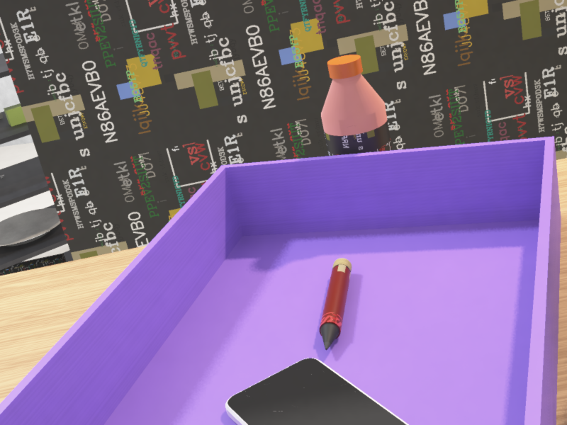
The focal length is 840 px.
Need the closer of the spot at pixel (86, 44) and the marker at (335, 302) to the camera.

marker at (335, 302)

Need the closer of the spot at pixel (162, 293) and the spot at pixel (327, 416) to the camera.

spot at pixel (327, 416)

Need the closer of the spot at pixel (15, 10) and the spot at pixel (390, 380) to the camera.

spot at pixel (390, 380)

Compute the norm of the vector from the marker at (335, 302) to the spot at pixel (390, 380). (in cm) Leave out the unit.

9.4

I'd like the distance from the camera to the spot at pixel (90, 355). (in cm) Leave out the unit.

56.2

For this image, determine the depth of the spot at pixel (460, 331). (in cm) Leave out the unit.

58.6

